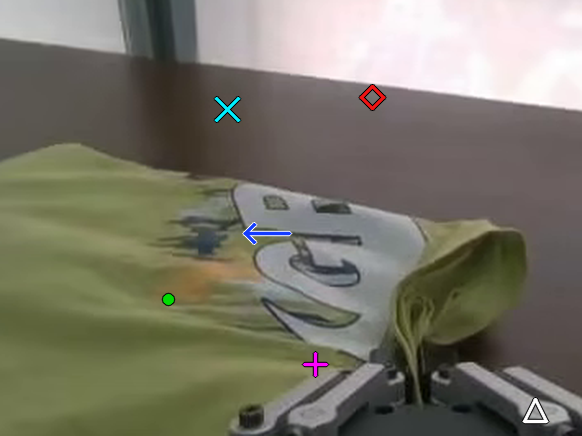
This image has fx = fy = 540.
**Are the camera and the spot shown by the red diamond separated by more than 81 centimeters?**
no

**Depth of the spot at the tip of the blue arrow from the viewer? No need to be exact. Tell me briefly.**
Estimated at 29 centimeters.

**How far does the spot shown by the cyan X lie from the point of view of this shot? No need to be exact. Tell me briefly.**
The depth is 50 centimeters.

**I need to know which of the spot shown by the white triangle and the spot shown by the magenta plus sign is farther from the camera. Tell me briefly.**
The spot shown by the magenta plus sign is further.

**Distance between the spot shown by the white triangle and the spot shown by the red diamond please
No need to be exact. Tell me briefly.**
Roughly 44 centimeters.

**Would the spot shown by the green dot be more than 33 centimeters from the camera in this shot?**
no

